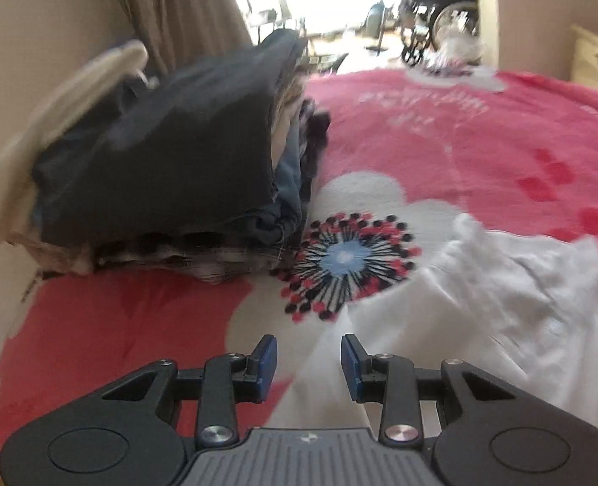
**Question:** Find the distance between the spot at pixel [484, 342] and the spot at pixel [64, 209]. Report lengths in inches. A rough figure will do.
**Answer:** Approximately 15in

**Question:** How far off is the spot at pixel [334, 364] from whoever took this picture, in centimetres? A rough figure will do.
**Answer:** Approximately 21cm

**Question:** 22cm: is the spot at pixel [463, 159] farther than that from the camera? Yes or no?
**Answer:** Yes

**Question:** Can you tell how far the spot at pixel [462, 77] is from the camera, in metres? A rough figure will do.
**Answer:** Approximately 0.47m

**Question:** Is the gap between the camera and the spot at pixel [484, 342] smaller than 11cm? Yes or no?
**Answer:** No

